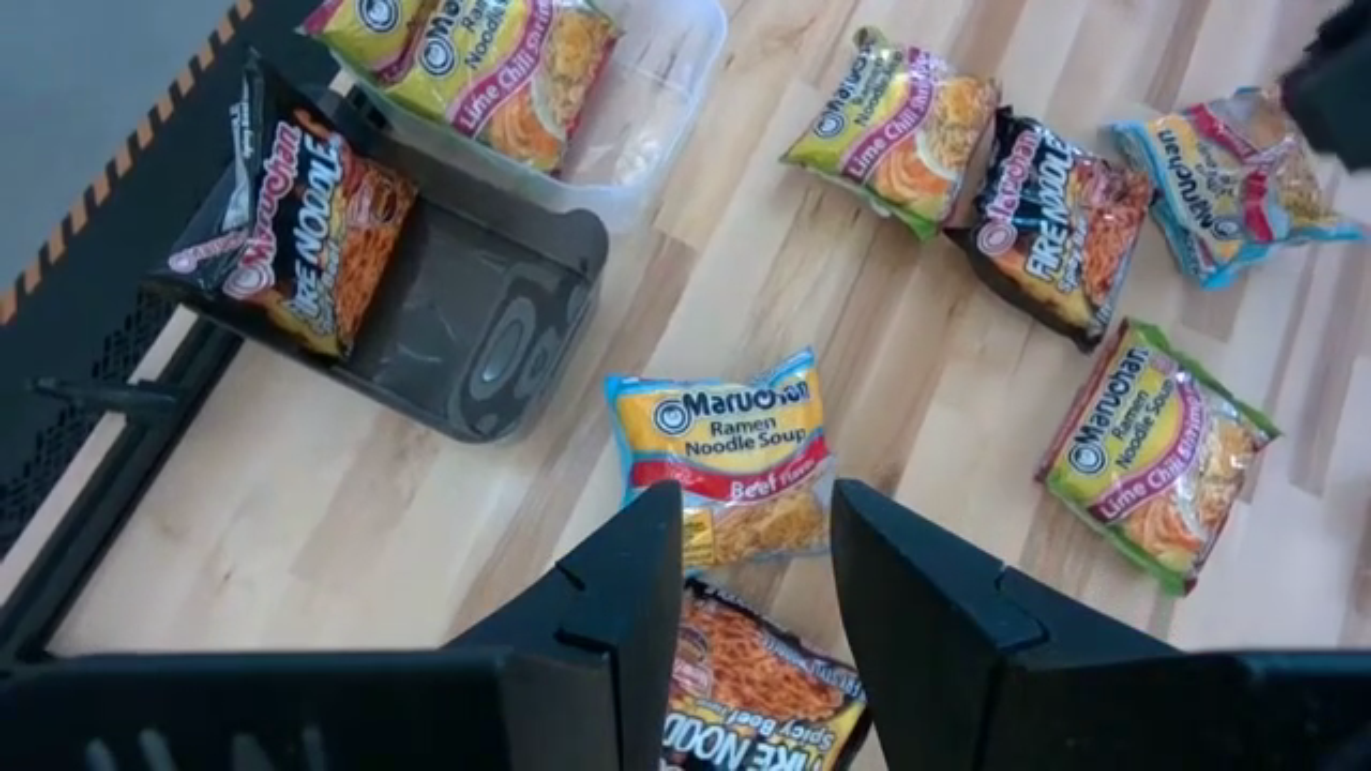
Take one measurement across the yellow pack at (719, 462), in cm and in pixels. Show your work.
Physical size ≈ 11.4 cm
Opposite edges: (625, 477), (824, 447)
Apparent size = √((824 − 625)² + (477 − 447)²) = 201 px
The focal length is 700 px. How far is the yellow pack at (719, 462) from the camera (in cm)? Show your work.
Depth = focal length × physical size / apparent size = 700 × 11.4 / 201 = 39.7 cm
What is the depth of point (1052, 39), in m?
0.518
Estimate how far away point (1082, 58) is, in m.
0.516
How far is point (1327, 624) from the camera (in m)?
0.436
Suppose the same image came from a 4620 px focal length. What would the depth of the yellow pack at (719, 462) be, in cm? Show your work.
Depth = focal length × physical size / apparent size = 4620 × 11.4 / 201 = 262.0 cm
